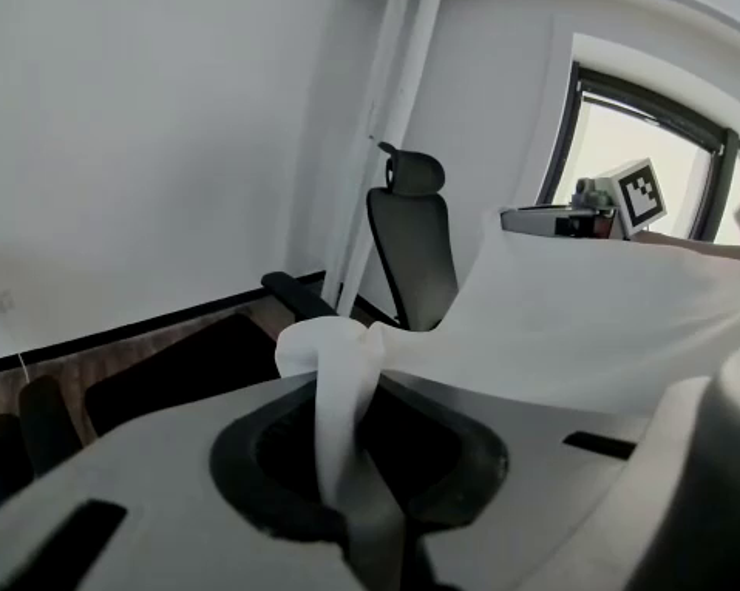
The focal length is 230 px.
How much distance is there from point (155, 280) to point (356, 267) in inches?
44.02

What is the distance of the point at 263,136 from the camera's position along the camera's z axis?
36.46 inches

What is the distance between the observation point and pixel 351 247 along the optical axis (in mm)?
1427

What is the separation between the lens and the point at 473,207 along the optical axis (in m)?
1.020

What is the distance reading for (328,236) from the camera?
170.0cm

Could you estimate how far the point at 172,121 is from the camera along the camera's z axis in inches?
22.93

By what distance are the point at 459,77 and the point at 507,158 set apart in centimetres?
47.9

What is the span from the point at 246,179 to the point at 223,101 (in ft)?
1.323

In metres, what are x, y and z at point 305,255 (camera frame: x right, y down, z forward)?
(-0.468, -0.285, 1.621)

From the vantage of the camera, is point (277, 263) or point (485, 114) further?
point (277, 263)

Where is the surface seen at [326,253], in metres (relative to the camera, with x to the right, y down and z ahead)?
(-0.339, -0.324, 1.782)

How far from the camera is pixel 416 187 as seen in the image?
70.8 centimetres

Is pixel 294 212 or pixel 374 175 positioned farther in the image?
pixel 294 212

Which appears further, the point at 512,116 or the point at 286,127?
the point at 286,127

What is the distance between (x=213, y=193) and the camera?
909mm

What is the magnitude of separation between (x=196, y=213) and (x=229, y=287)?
514 millimetres

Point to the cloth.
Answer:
(336, 395)

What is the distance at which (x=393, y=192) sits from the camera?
610 millimetres
